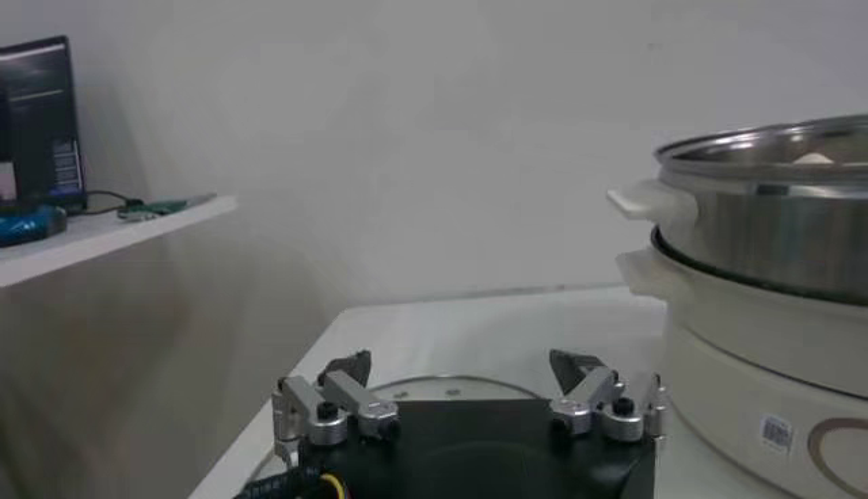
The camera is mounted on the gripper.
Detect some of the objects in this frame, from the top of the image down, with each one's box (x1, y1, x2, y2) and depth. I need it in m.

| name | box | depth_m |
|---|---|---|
| black computer monitor | [0, 37, 87, 213] | 0.671 |
| white electric steamer pot | [609, 117, 868, 499] | 0.264 |

